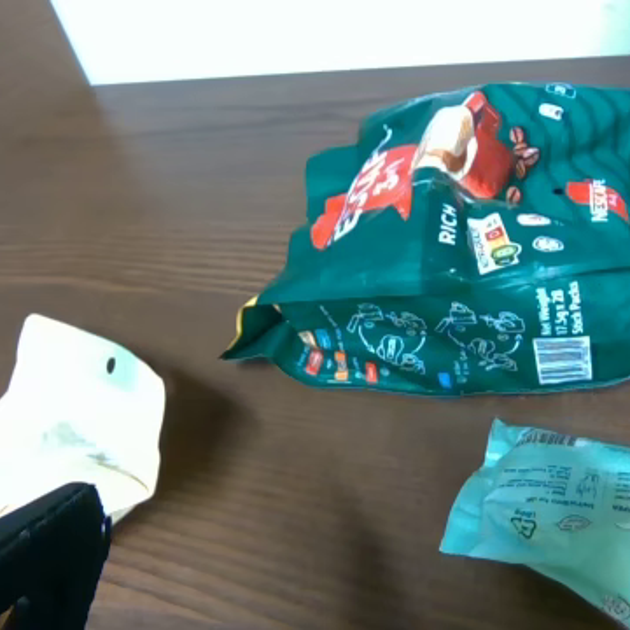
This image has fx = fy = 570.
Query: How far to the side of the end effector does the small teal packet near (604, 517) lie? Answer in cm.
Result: 7cm to the right
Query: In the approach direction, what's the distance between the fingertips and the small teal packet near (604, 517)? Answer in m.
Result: 0.07m
